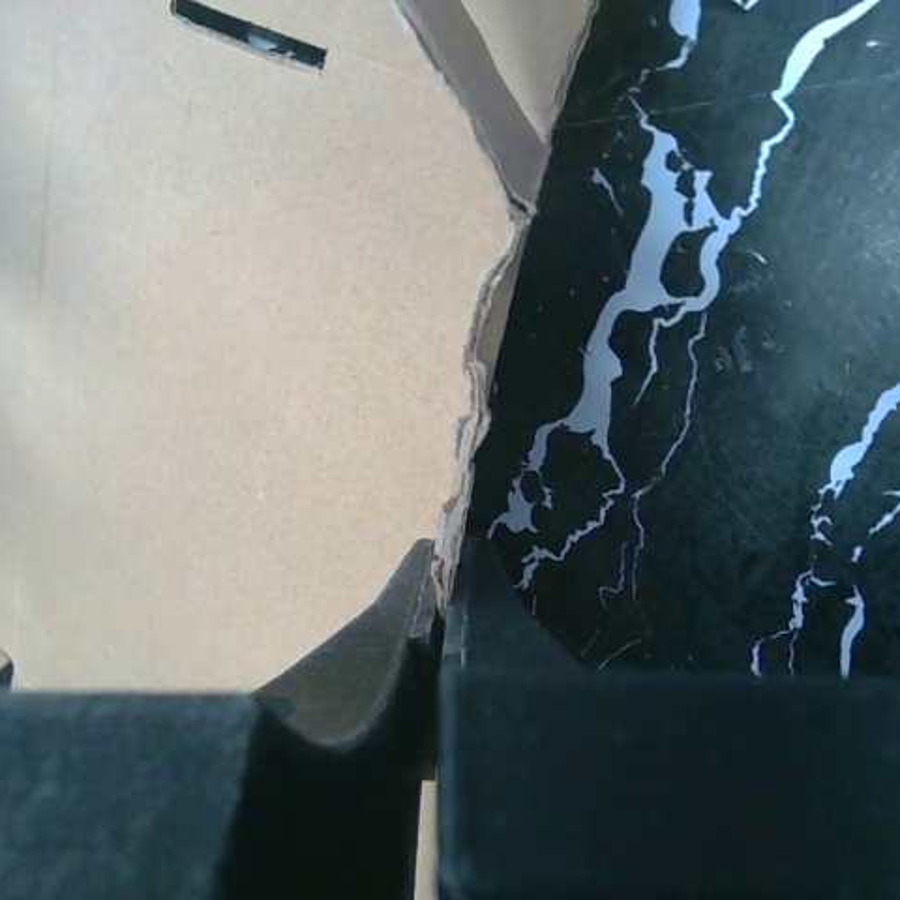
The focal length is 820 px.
Prompt: my fingertips and the cardboard seen at column 135, row 220: how far apart? Give it in inches. Format: JSON
Response: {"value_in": 6.2}

